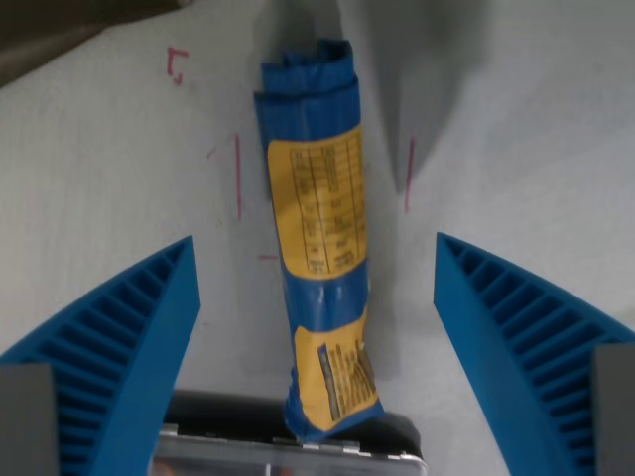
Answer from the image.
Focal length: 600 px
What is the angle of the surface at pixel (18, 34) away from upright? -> about 74°
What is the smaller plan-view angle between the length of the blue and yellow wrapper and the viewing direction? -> about 3°
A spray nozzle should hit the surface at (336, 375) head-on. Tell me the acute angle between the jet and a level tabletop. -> about 81°
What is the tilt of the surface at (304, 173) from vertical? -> about 72°
